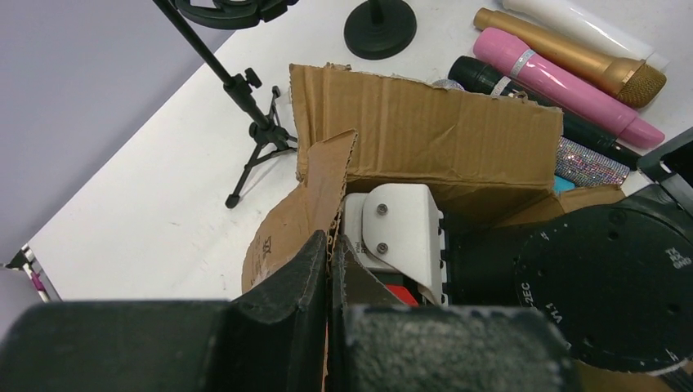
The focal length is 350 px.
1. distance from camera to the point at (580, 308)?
About 120 millimeters.
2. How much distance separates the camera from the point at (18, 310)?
About 517 millimeters.
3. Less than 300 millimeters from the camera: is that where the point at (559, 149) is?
No.
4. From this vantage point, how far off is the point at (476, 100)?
About 222 millimeters.
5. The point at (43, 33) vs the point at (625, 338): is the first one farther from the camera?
Yes.
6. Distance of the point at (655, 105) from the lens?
About 407 millimeters.
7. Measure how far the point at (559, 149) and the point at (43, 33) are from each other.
About 628 millimeters.
